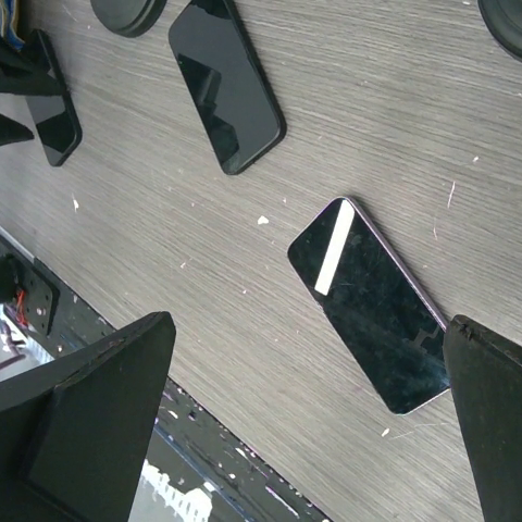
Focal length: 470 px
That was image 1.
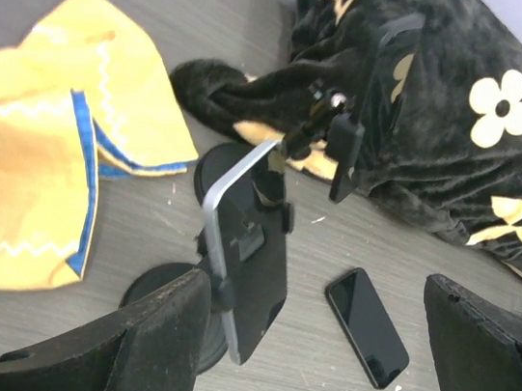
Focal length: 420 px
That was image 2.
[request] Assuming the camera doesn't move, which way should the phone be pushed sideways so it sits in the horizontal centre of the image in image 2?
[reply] left
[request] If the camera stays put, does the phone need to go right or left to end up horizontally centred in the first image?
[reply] left
